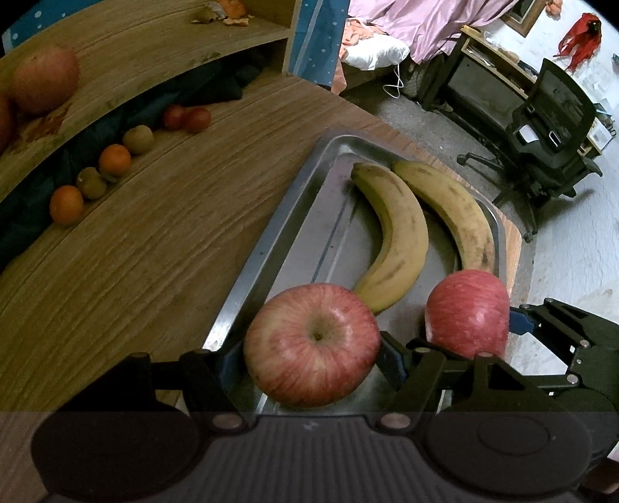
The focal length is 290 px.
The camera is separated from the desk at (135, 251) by 17.8 centimeters.
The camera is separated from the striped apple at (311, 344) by 12.8 centimeters.
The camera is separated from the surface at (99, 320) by 15.2 centimeters.
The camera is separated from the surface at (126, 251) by 17.7 centimeters.
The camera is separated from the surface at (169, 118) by 22.0 centimeters.
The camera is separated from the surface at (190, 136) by 23.3 centimeters.
